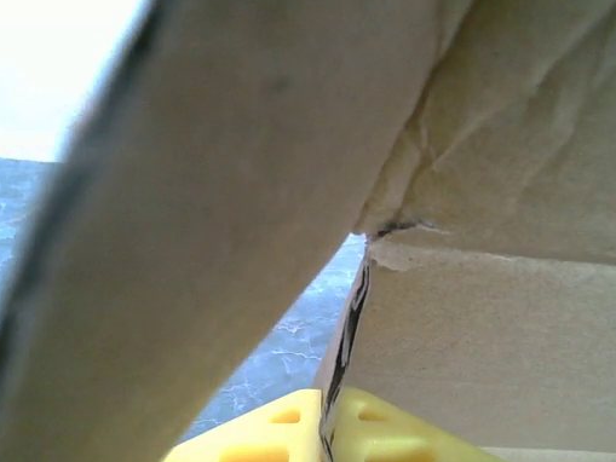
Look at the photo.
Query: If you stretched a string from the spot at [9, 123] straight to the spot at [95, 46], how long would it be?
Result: 4.7 inches
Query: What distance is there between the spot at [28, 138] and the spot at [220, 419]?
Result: 13.9 inches
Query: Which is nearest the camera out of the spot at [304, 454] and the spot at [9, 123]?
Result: the spot at [304, 454]
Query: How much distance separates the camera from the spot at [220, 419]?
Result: 9.8 inches
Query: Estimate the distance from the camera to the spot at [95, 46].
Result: 16.2 inches
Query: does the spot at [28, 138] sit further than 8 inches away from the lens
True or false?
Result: true
